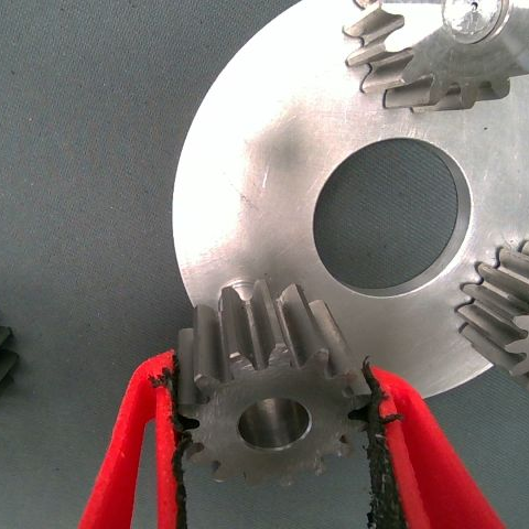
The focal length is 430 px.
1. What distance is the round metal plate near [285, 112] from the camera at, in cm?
About 12.6 centimeters.
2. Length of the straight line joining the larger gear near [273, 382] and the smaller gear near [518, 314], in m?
About 0.085 meters.
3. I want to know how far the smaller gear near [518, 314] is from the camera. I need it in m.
About 0.122 meters.
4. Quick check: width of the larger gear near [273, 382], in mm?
About 37 millimeters.
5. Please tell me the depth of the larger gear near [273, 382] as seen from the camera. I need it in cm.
About 8.2 centimeters.
